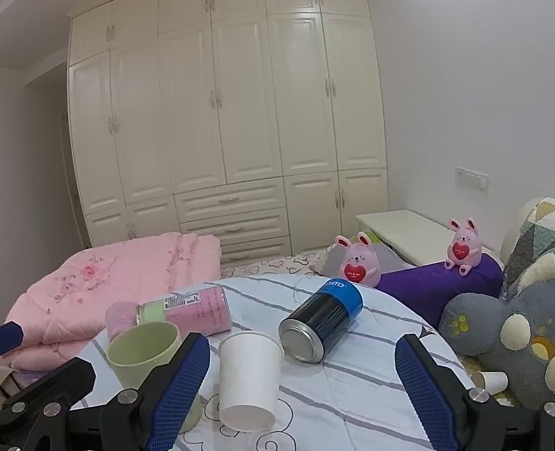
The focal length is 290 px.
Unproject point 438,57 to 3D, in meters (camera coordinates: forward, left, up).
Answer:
(1.178, -0.809, 0.928)

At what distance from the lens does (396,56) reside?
1585 mm

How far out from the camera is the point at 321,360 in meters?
0.317

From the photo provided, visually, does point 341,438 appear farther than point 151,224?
No

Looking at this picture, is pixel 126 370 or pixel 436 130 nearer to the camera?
pixel 126 370

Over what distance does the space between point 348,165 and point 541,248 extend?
1588 millimetres

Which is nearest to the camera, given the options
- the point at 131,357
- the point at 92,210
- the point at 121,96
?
the point at 131,357

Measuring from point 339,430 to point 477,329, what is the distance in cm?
59.4

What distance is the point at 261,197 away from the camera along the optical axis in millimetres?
2066

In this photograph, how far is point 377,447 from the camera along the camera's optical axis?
0.615ft

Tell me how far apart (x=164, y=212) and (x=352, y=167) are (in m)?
1.402

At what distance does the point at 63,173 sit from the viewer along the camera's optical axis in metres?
2.801

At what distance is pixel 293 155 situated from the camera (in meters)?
2.017

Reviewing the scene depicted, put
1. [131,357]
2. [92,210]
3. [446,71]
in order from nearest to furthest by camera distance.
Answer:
[131,357] < [446,71] < [92,210]

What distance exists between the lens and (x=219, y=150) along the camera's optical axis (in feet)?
6.400

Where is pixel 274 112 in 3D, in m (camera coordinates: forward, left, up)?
(1.923, 0.030, 0.788)

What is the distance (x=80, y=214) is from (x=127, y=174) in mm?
1710

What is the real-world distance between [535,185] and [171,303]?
3.898ft

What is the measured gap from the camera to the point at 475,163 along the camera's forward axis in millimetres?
1100

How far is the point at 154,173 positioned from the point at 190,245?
0.768 m

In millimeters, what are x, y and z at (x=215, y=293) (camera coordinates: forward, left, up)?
(393, 87, -94)

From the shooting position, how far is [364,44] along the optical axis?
1.831 meters

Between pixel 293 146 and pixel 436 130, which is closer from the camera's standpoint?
pixel 436 130
